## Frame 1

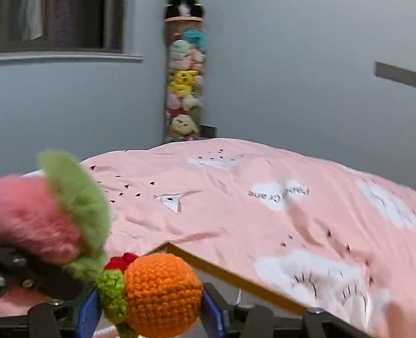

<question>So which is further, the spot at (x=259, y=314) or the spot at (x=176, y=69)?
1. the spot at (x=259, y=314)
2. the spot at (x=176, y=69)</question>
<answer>2</answer>
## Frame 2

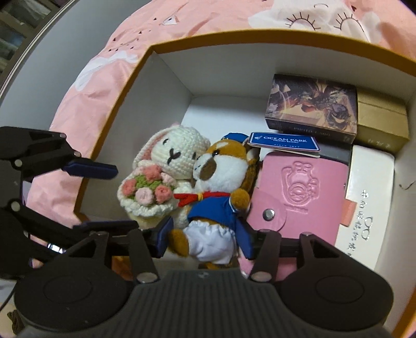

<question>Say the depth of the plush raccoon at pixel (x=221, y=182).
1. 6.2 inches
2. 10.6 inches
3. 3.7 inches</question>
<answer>1</answer>
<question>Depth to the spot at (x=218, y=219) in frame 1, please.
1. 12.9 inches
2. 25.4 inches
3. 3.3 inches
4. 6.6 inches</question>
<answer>2</answer>
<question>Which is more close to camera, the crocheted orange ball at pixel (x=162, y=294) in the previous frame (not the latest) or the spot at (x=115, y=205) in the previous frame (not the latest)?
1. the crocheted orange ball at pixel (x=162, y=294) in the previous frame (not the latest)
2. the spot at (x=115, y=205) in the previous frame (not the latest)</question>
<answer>1</answer>
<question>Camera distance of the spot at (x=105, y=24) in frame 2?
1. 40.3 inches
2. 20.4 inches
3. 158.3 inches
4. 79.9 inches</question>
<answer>1</answer>
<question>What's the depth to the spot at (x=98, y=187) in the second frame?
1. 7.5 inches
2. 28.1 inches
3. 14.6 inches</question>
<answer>1</answer>
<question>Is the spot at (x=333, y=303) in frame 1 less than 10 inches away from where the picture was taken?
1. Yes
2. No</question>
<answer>2</answer>
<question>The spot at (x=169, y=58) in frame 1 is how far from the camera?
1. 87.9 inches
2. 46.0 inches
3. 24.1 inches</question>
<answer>1</answer>
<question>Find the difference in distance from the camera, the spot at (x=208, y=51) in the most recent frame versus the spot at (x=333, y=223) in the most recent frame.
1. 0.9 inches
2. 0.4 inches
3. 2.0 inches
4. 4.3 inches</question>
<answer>3</answer>
